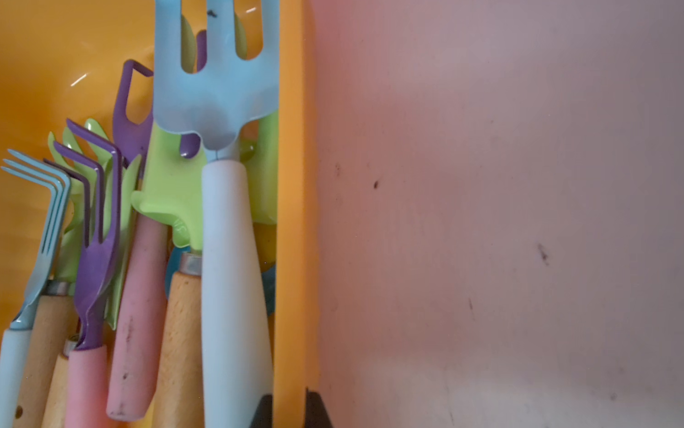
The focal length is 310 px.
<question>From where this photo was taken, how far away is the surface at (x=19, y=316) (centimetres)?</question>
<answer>Approx. 15.8 centimetres</answer>
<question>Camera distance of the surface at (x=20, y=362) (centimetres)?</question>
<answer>Approx. 15.2 centimetres</answer>
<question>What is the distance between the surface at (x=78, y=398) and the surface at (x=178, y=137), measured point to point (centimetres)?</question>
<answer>Approx. 13.9 centimetres</answer>
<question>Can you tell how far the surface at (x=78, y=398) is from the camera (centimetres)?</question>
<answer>Approx. 13.7 centimetres</answer>
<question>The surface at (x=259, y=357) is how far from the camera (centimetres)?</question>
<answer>Approx. 10.0 centimetres</answer>
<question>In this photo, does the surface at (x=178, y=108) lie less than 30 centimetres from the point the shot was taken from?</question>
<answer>Yes</answer>
